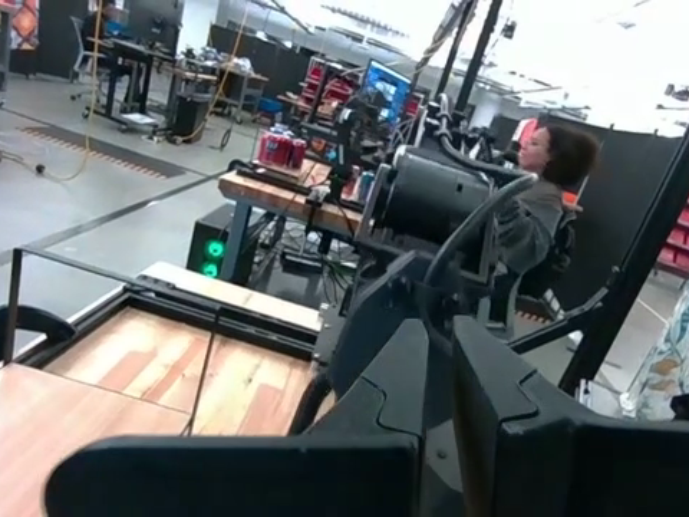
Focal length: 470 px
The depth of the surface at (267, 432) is 59.0 centimeters.
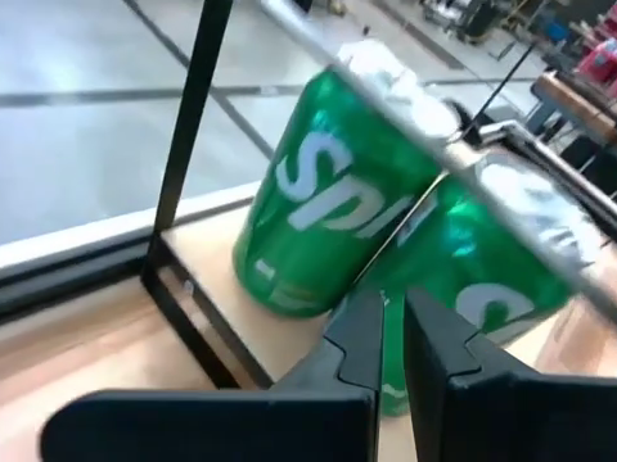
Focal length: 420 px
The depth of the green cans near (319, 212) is 16.6 centimeters.
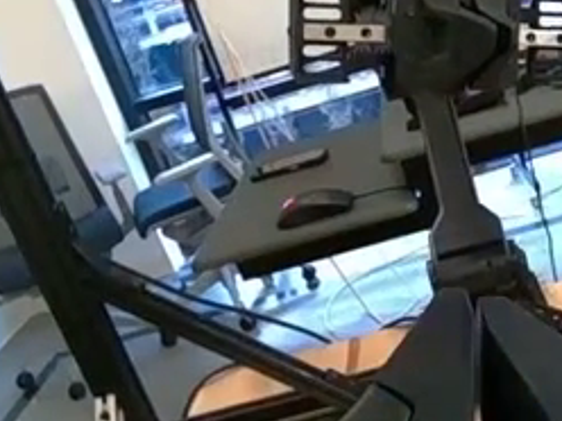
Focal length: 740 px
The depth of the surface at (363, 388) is 72.1 centimeters.
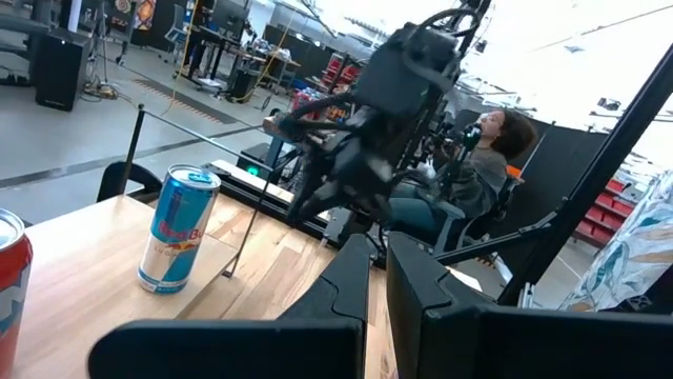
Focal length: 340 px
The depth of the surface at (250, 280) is 53.2 centimeters.
